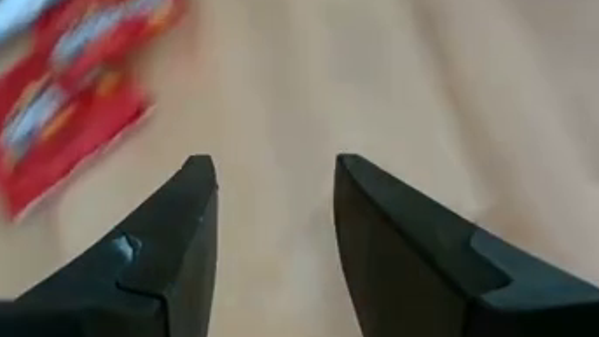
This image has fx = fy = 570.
How far is the red packet @ (103, 110) in front of your fingers, counting only the direction they point in millimetres? No need to be exact. Reply in plain English. In the gripper's forward direction, the gap from the tips to the red packet @ (103, 110) measures 151 millimeters.
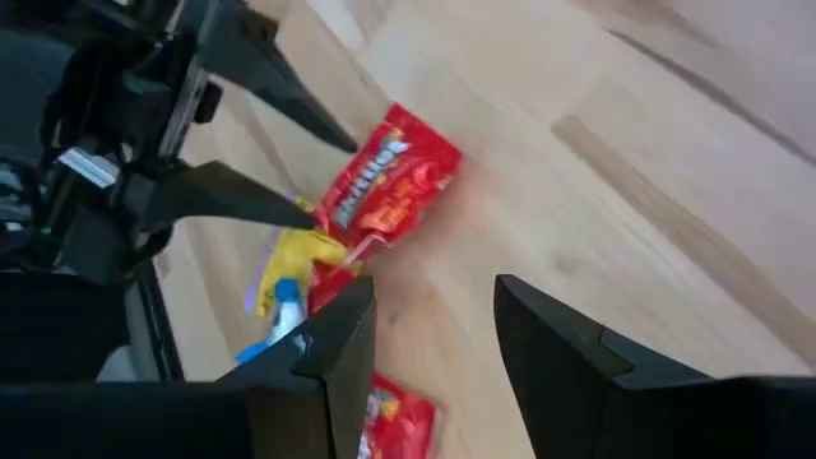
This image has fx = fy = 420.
How far is the red packet @ (403, 166) in front of your fingers, counting only the direction they point in millimetres? No need to be exact. Reply in plain English. In the gripper's forward direction, the gap from the tips to the red packet @ (403, 166) measures 111 millimeters.
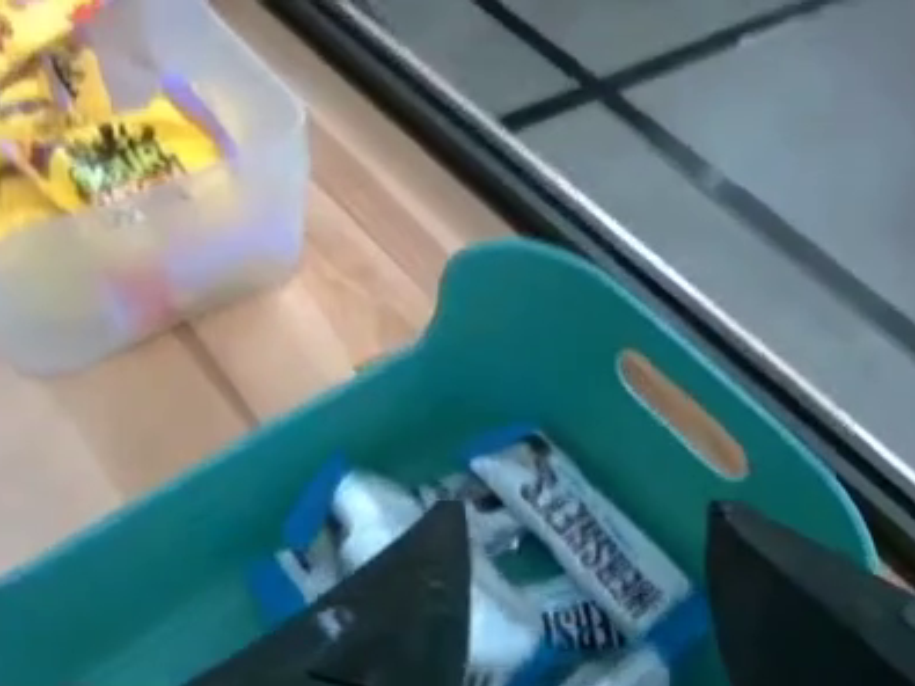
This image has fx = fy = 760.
How far is the teal bin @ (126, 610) in front of your fingers, counting only the direction they point in millimetres? No need to be exact. Reply in plain English. In the gripper's forward direction, the gap from the tips to the teal bin measures 73 millimeters.
